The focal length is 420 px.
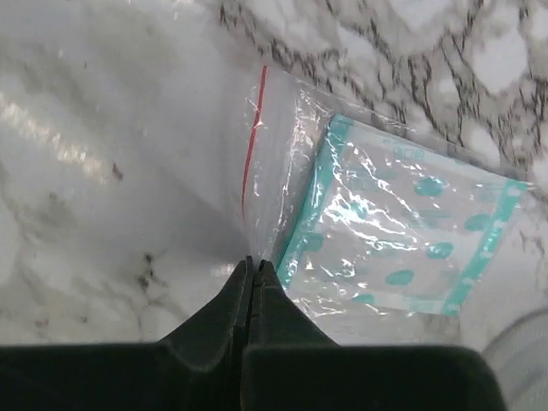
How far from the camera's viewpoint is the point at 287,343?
0.245ft

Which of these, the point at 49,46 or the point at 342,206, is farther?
the point at 342,206

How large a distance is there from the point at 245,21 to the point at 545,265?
16.9 cm

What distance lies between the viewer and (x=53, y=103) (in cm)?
12.6

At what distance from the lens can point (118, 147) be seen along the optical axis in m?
0.134

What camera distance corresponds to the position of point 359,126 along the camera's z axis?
0.147m

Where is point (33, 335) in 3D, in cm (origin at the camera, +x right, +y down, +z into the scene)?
(-8.9, 4.8, 15.0)

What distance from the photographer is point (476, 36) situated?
0.475 ft

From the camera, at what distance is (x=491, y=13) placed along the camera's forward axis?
143mm

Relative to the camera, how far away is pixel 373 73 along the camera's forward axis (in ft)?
0.467

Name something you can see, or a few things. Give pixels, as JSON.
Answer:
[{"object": "clear zip bag", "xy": [390, 224]}]

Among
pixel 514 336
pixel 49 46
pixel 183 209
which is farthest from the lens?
pixel 514 336

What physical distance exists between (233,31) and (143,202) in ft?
0.207

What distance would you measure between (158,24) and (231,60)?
0.024 metres

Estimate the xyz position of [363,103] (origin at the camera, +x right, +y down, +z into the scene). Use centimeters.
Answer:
(3.1, -3.5, 14.5)

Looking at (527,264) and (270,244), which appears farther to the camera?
(527,264)

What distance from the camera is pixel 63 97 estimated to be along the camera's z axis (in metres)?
0.126

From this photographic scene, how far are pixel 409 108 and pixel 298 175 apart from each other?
1.83 inches
